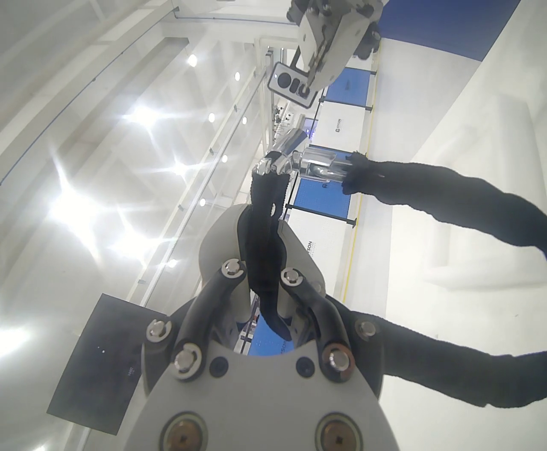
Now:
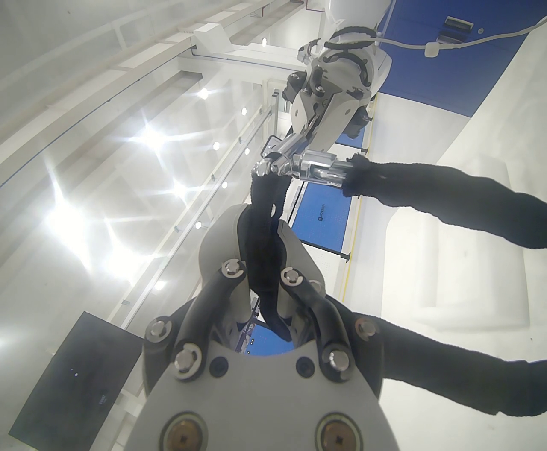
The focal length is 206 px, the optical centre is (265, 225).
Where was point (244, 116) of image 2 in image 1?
[238, 81]
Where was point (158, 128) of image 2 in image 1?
[148, 104]
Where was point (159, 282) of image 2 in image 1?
[171, 260]
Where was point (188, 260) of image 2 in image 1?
[196, 237]
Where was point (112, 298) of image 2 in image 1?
[128, 279]
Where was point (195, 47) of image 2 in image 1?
[178, 9]
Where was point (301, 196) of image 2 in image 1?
hidden
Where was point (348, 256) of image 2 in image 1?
[354, 222]
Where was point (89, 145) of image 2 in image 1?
[81, 130]
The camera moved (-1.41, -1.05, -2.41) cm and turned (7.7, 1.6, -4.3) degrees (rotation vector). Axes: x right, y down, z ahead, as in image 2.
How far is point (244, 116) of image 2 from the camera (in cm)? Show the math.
Same point in image 1: (238, 81)
Lens distortion: small
Corrected for the turn = (238, 81) rotated by (-7.7, -1.6, 4.3) degrees = (244, 117)
Parallax in y = 117 - 116 = 1 px, too small to triangulate
Depth ~ 538.4 cm
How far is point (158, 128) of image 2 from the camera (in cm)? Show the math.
Same point in image 1: (148, 104)
Lens distortion: small
Corrected for the turn = (148, 104) rotated by (-7.7, -1.6, 4.3) degrees = (157, 129)
Parallax in x = 157 - 158 = -1 px, too small to triangulate
Depth ~ 395.7 cm
